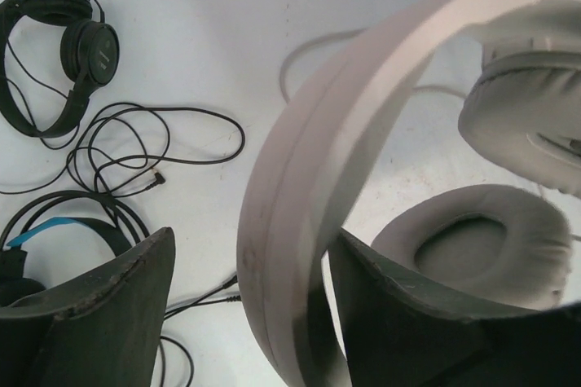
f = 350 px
The straight-line distance between the gripper tips and the slim black headphones at (90, 38) is 31.7 cm.
Aligning the TCP with the grey ear cushion at (520, 277) requires a shift to the right.
